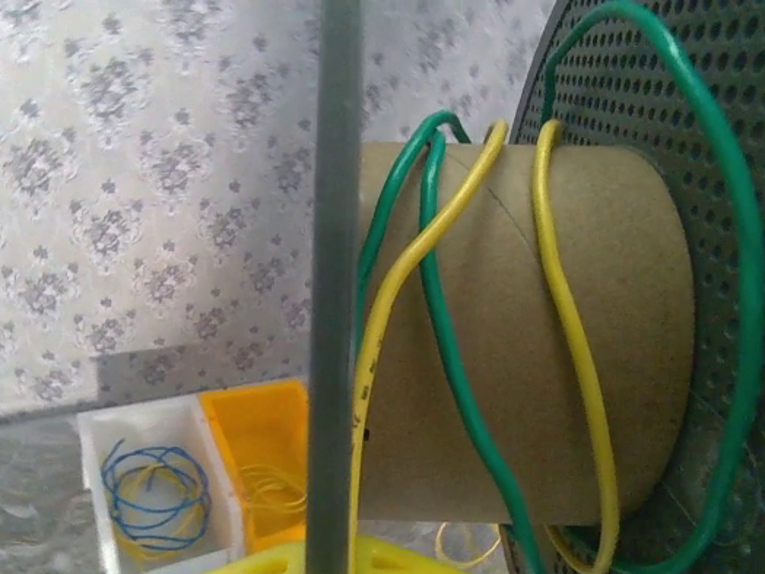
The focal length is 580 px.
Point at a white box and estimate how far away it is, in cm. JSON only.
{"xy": [167, 422], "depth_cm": 60.0}
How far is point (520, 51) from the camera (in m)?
0.58
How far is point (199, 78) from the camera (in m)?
0.46
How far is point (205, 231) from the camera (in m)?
0.57
